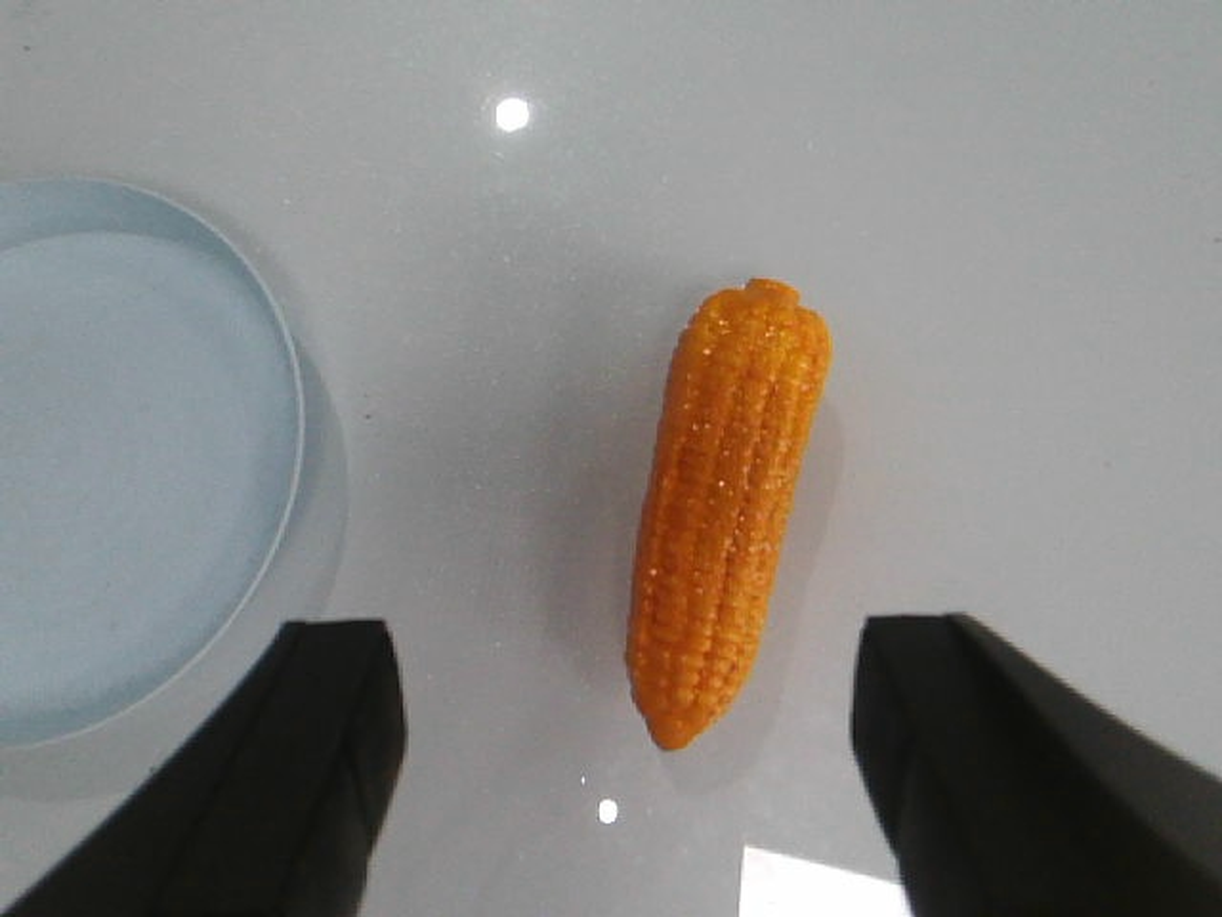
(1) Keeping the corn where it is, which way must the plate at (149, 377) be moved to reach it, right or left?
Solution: Right.
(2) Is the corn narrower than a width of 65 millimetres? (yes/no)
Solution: Yes.
